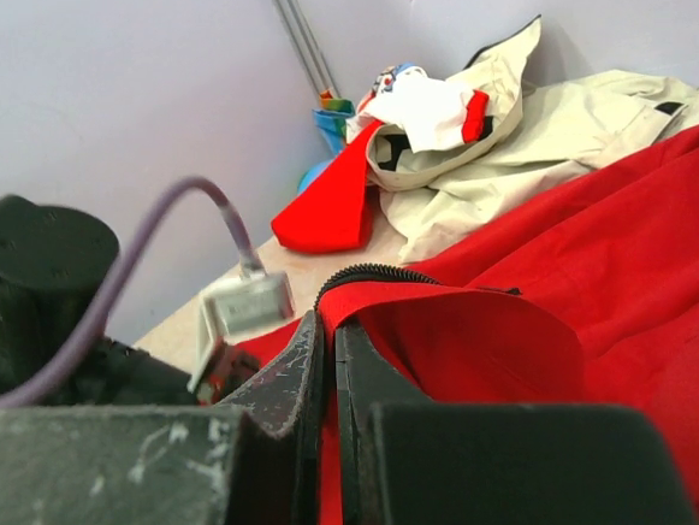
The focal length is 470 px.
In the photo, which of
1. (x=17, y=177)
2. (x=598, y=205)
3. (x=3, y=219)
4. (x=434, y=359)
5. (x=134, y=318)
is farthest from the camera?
(x=134, y=318)

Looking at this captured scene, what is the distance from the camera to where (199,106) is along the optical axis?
0.81m

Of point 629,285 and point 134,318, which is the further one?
point 134,318

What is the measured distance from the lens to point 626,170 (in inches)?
14.76

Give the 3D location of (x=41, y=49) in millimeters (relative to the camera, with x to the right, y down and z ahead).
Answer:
(-438, -302, 658)

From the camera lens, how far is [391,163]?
71.2cm

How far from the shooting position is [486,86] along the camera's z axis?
649mm

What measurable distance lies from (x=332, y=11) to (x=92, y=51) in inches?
16.20

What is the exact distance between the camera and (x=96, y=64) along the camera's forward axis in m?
0.70

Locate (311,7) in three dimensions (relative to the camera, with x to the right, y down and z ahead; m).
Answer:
(-0.072, -0.477, 0.877)

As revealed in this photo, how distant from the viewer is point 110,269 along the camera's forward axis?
223 mm

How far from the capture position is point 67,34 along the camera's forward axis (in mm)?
677

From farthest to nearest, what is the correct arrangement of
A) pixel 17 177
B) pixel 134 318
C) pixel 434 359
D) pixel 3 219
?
pixel 134 318 → pixel 17 177 → pixel 3 219 → pixel 434 359

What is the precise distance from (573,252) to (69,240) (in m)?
0.34

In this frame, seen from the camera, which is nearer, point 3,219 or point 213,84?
point 3,219

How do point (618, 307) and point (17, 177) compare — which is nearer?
point (618, 307)

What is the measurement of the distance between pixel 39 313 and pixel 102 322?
0.103 feet

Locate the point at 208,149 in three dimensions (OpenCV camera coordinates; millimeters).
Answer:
(-249, -199, 832)

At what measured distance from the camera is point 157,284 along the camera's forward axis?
0.80 m

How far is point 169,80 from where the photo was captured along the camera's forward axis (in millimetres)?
774

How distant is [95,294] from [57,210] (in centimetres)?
5.3

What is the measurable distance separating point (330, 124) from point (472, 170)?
39.5 cm

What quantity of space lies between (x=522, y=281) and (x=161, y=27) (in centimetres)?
70.6
